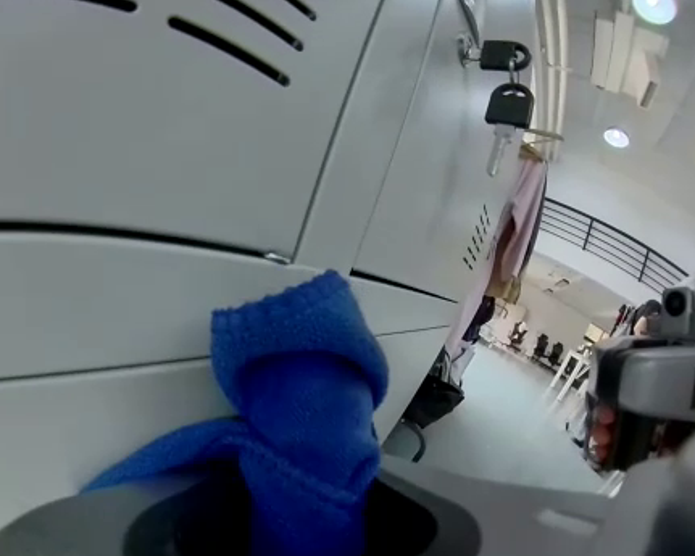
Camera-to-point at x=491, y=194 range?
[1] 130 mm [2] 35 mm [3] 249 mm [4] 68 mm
[3] 249 mm
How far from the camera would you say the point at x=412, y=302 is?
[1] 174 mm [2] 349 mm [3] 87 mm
[1] 174 mm
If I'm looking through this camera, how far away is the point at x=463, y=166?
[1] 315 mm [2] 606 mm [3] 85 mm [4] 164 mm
[4] 164 mm
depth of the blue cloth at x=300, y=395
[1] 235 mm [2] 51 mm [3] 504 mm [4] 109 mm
[2] 51 mm
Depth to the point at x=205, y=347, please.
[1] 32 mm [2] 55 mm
[2] 55 mm
